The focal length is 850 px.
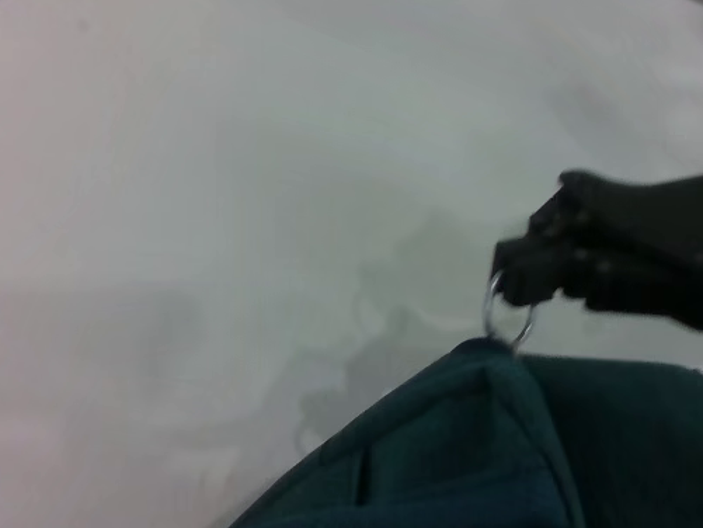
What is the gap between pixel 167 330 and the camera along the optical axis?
388mm

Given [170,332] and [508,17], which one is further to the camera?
[508,17]

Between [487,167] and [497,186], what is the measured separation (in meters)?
0.015

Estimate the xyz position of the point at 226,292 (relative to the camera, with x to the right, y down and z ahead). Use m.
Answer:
(-0.060, 0.014, 0.409)

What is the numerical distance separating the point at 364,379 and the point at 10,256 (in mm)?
169

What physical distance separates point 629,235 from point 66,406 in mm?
230

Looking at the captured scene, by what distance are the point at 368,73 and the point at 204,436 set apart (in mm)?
271

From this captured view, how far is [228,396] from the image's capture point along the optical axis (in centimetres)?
37.5

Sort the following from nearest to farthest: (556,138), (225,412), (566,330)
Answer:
(225,412), (566,330), (556,138)

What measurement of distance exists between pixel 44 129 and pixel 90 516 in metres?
0.205

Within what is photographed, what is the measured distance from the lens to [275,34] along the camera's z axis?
1.760 feet

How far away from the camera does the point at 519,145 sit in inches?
21.10

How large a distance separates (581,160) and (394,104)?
0.125m

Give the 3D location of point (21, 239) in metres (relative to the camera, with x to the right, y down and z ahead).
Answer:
(-0.151, -0.011, 0.396)

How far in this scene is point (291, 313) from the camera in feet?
1.349

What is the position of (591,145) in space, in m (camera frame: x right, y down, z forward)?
(0.156, -0.077, 0.556)

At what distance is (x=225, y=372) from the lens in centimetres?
38.2

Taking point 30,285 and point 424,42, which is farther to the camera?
point 424,42

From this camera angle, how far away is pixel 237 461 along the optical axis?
35.8cm

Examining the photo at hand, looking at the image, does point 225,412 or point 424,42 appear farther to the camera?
point 424,42

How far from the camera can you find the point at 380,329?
0.419 m

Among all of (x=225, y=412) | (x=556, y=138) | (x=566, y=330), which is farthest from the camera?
(x=556, y=138)

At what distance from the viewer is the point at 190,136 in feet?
1.522
